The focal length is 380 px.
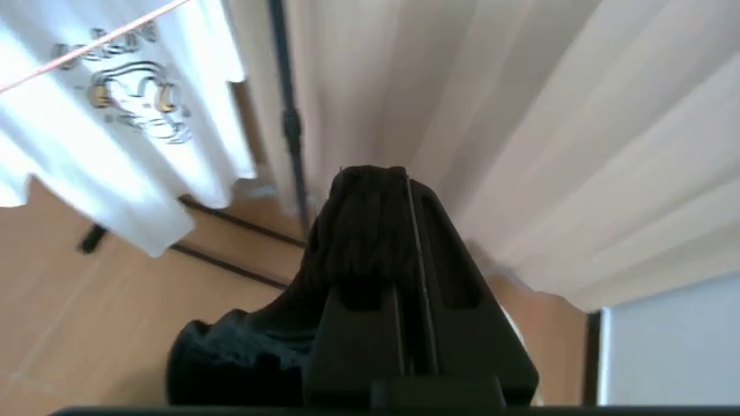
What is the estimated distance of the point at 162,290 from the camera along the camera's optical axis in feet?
4.037

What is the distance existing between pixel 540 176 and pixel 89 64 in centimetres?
85.3

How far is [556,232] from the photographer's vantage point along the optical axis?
986 mm

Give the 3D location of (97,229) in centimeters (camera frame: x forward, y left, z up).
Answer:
(127.2, 92.9, -7.2)

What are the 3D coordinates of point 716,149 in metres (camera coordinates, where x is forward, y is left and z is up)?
(0.615, -0.567, 0.096)

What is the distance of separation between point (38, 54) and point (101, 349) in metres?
0.972

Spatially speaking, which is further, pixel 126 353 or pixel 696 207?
pixel 126 353

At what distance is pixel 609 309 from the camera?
1.227m

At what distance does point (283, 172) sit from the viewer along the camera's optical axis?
1149mm

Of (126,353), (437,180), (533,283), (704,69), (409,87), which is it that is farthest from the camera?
(533,283)

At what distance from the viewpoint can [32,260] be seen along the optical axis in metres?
1.225

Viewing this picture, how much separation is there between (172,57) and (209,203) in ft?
1.428

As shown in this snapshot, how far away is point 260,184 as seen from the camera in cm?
136.2

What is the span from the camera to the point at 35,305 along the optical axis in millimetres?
1167

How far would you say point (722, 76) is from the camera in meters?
0.512

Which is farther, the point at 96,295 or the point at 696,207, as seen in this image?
the point at 96,295

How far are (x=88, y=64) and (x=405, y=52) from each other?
516 millimetres

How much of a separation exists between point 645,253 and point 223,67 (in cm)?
107.7

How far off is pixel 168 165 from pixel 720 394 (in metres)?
1.292

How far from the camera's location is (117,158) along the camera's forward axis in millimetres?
689

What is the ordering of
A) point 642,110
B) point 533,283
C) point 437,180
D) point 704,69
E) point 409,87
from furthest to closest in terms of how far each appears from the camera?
point 533,283 > point 437,180 > point 409,87 > point 642,110 > point 704,69

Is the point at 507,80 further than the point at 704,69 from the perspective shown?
Yes

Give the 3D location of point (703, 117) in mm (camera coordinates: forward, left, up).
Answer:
(573, -509, 139)
